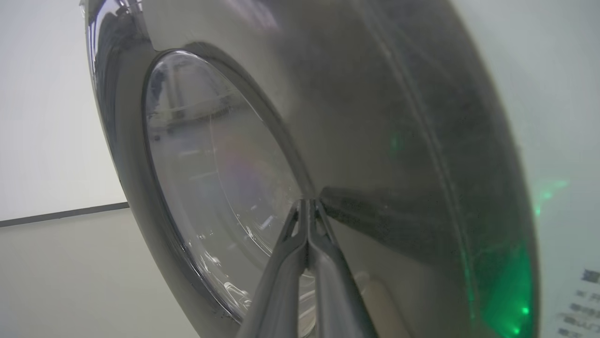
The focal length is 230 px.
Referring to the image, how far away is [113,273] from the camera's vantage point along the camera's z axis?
0.792m

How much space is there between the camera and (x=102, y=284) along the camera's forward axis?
29.66 inches

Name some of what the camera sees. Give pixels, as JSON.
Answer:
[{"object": "glass window", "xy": [211, 165]}]

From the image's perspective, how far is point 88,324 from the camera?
63.6 centimetres

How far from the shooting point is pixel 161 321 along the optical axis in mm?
635

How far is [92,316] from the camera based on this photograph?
661 millimetres

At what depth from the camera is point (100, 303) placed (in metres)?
0.706
